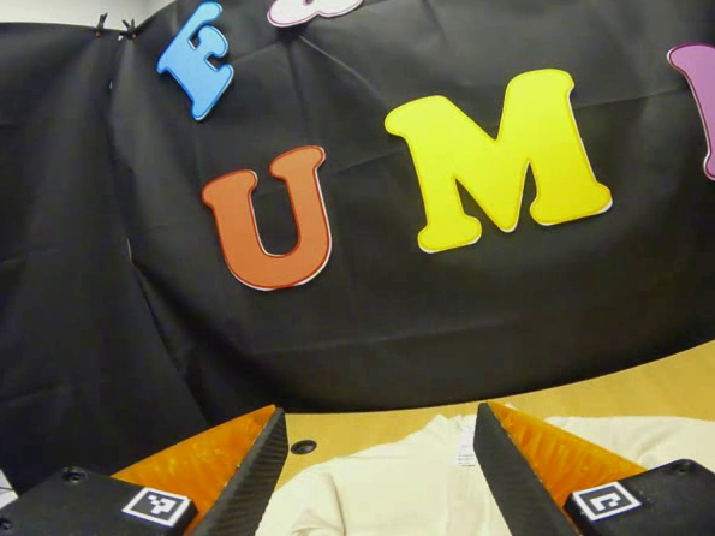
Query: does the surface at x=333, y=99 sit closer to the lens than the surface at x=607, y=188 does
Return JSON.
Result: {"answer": false}
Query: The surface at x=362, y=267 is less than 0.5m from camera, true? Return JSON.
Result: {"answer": false}
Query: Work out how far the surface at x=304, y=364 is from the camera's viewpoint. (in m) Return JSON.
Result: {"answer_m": 0.792}
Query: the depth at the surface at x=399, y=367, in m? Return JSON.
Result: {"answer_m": 0.721}
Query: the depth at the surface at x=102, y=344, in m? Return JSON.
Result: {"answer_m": 0.774}
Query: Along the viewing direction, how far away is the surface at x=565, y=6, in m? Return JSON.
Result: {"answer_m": 0.478}
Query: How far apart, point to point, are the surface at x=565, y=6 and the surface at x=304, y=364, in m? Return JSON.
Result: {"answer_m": 0.981}
